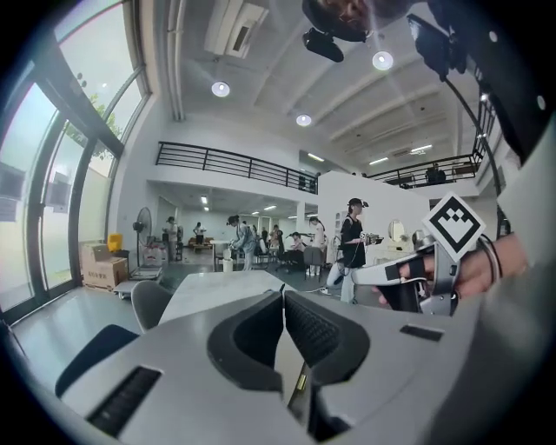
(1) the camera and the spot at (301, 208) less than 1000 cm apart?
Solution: yes
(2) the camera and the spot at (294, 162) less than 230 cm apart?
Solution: no
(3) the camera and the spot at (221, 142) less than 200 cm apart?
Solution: no
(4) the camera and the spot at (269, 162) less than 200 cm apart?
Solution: no
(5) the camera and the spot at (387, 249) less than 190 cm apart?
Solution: no
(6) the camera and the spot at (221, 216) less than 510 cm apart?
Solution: no
